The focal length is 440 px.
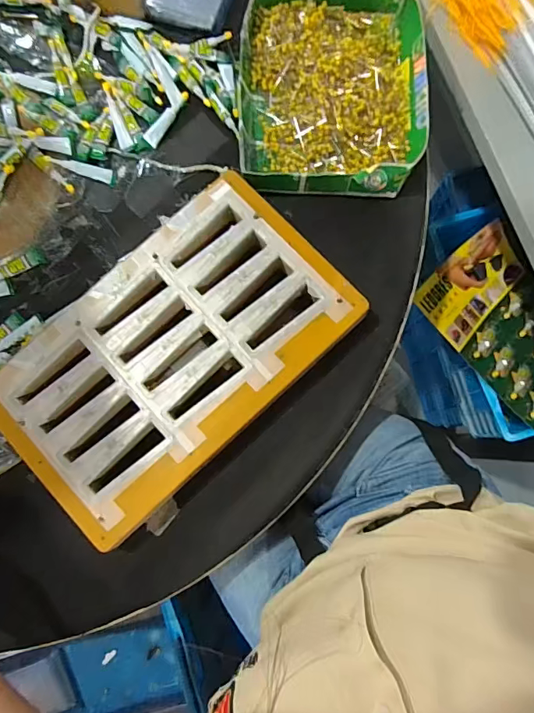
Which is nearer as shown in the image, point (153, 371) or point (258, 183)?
point (153, 371)

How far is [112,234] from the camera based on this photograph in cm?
55.6

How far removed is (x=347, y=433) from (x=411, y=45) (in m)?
0.472

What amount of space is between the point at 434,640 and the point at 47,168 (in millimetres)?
622

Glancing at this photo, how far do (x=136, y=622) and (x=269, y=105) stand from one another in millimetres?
804

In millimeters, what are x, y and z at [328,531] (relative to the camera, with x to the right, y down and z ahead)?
(66, 190, 463)

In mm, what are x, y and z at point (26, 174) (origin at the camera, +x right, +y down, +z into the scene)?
(-299, -225, 560)

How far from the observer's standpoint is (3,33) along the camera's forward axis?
24.66 inches

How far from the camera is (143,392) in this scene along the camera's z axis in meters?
0.465

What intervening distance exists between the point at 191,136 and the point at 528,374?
2.015ft

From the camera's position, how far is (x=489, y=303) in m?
0.737

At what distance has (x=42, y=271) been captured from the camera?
544mm

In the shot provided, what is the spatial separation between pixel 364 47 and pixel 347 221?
0.227 metres

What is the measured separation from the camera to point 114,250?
0.549 meters

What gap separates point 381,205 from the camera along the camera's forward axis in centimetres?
54.8

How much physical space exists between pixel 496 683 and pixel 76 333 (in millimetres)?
466

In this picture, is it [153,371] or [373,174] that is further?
[373,174]

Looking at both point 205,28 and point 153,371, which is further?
point 205,28

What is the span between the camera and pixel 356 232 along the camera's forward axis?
535mm

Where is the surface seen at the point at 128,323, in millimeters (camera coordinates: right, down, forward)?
(-153, -35, 485)

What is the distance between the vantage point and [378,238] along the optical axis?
537 mm

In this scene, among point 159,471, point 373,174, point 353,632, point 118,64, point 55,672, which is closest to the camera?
point 353,632

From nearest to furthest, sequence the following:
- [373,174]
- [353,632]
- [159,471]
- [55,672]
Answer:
1. [353,632]
2. [159,471]
3. [373,174]
4. [55,672]
